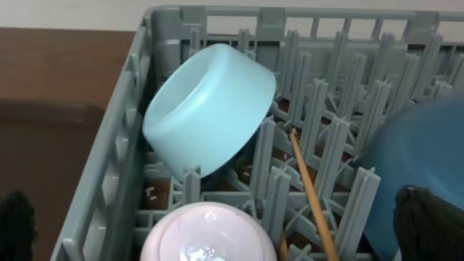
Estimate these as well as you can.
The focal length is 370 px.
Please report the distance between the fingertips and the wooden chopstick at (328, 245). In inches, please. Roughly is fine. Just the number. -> 8
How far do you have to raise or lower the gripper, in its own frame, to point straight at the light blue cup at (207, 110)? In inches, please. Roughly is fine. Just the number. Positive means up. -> -2
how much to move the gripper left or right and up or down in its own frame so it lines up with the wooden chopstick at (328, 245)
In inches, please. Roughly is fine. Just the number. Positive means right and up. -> 3, -5
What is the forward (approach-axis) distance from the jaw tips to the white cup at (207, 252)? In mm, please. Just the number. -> 36
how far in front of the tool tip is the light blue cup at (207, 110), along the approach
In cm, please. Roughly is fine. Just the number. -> 15
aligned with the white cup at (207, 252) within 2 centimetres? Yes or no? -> no
